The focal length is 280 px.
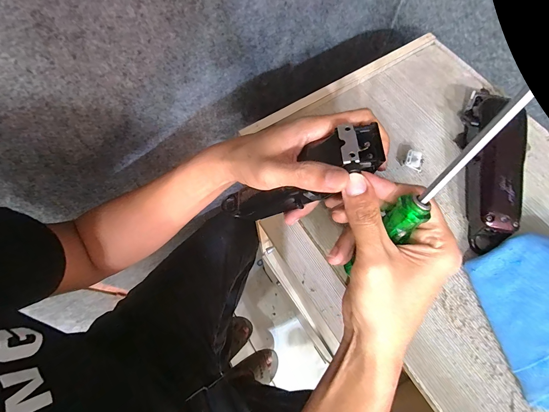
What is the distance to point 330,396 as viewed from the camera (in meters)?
0.240

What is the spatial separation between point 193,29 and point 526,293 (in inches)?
16.98

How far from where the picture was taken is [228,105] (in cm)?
47.5

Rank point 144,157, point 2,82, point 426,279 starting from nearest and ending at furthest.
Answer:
point 426,279, point 2,82, point 144,157

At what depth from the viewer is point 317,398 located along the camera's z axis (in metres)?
0.253

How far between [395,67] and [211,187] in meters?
0.288

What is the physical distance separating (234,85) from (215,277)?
38.6cm

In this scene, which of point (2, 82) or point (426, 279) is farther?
point (2, 82)

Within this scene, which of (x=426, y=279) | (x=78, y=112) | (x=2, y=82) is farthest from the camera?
(x=78, y=112)

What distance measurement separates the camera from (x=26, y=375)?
0.225 meters

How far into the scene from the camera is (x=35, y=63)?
0.916ft

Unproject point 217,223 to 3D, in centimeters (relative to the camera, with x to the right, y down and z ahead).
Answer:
(-14.0, 4.3, 69.8)

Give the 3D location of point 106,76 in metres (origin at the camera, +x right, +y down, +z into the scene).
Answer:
(-0.196, -0.150, 0.330)

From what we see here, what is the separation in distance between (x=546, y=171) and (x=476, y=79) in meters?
0.142

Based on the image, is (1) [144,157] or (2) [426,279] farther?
(1) [144,157]

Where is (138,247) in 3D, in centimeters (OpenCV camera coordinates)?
(-17.3, 5.2, 36.1)

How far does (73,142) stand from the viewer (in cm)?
36.7

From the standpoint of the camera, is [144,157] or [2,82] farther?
[144,157]

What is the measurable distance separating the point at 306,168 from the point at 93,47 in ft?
0.880

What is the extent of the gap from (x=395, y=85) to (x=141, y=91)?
1.080ft

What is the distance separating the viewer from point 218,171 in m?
0.290

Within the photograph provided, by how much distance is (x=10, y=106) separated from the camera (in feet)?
0.964

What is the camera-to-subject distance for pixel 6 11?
0.239m
